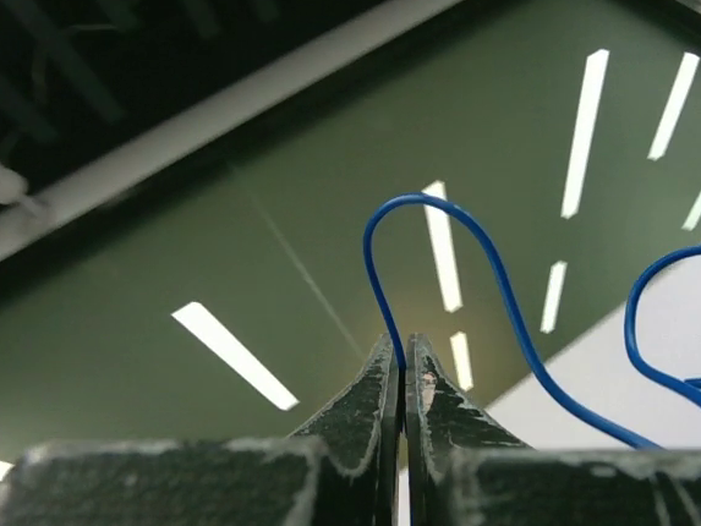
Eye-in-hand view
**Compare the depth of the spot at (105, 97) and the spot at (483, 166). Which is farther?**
The spot at (105, 97).

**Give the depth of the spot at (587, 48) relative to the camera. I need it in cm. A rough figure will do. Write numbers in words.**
One hundred thirty-six centimetres.

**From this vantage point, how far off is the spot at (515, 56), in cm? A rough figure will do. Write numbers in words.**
One hundred forty-two centimetres.

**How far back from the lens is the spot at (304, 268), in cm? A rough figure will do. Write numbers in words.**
One hundred twenty-five centimetres.

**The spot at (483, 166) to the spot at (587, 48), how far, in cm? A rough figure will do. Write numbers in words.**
Forty-eight centimetres.

